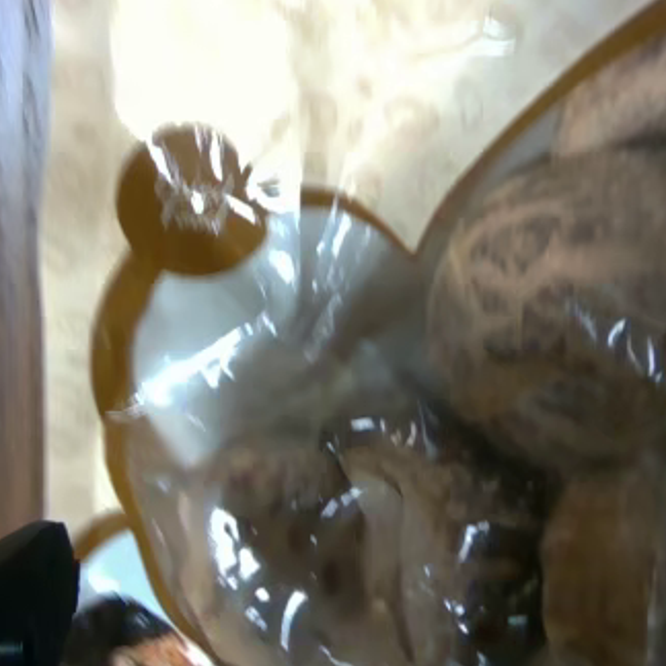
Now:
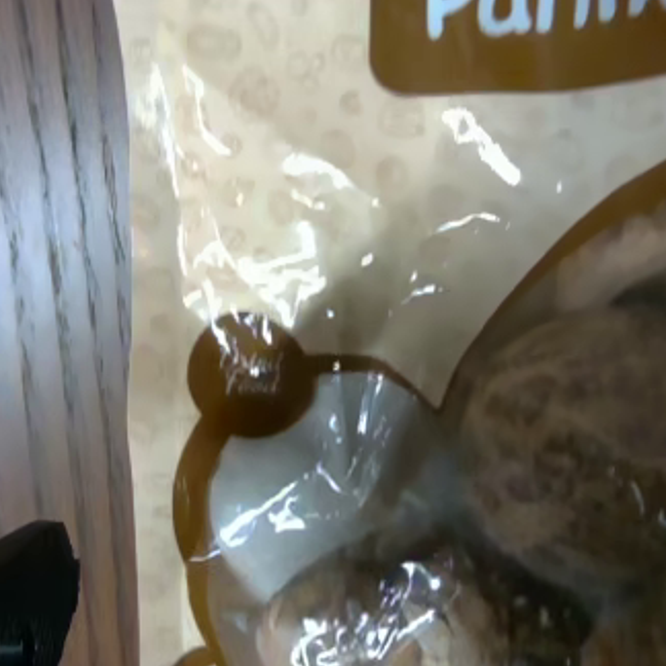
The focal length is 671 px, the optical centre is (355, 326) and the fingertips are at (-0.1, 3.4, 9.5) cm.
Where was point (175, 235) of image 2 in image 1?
[108, 23]
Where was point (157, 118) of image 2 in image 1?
out of view
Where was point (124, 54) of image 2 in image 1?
out of view
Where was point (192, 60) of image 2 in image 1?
out of view
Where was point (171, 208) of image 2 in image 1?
out of view
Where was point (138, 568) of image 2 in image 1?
[47, 421]
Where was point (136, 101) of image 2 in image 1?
out of view
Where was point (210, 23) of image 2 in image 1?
out of view
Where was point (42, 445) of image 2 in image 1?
out of view
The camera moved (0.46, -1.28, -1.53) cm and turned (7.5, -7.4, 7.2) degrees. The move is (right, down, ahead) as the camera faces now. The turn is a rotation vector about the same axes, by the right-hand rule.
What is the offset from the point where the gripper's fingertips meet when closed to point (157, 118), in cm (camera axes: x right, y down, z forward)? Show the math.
Match in image 1: out of view, so can't triangulate
Estimated depth ≈ 11.1 cm
Right of the camera = (x - centre x) * depth / focal length = (157 - 355) * 11.1 / 671 = -3.3 cm
Down from the camera = (y - centre y) * depth / focal length = (118 - 326) * 11.1 / 671 = -3.4 cm
From the fingertips = (right, down, depth) - fingertips = (-3.3, -3.4, 11.1) - (-0.1, 3.4, 9.5) = (-3.2, -6.8, 1.6) cm
If I closed now, would that point be between the fingertips? no
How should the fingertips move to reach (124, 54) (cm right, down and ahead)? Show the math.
Match in image 1: out of view, so can't triangulate
Estimated depth ≈ 10.9 cm
Right of the camera = (x - centre x) * depth / focal length = (124 - 355) * 10.9 / 671 = -3.8 cm
Down from the camera = (y - centre y) * depth / focal length = (54 - 326) * 10.9 / 671 = -4.4 cm
From the fingertips = (right, down, depth) - fingertips = (-3.8, -4.4, 10.9) - (-0.1, 3.4, 9.5) = (-3.7, -7.8, 1.4) cm
If I closed now, would that point be between the fingertips? no
